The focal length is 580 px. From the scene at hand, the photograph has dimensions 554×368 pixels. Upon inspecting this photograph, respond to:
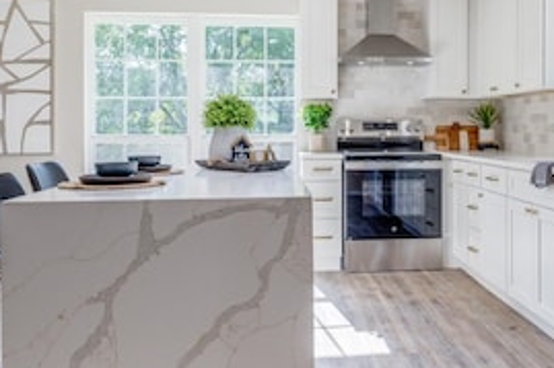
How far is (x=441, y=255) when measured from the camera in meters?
4.52

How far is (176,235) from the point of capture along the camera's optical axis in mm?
1760

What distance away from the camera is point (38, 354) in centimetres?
179

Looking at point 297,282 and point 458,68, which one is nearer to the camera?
point 297,282

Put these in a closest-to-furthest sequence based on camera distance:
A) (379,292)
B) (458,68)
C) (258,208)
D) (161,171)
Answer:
(258,208), (161,171), (379,292), (458,68)

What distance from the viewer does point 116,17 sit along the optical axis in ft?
16.8

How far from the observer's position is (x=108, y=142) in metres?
5.23

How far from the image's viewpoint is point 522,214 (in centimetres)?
322

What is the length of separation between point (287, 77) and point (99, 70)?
1.64 meters

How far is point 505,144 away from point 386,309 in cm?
214

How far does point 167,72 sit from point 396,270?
103 inches

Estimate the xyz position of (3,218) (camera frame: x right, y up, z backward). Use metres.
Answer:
(-0.77, -0.09, -1.75)

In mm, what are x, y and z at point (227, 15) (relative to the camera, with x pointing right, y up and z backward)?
(-411, 1504, -5053)

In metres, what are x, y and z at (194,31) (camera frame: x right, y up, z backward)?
(-0.70, 1.36, -5.10)

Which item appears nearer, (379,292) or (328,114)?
(379,292)

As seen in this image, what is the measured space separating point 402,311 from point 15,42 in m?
3.86

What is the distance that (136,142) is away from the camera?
523 centimetres

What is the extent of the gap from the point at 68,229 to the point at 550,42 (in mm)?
3113

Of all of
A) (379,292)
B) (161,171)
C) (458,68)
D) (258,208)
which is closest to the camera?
(258,208)

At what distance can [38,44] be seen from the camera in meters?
5.04

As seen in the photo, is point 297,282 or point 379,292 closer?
point 297,282

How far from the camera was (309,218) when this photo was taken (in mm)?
1802

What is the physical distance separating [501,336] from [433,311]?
0.52m
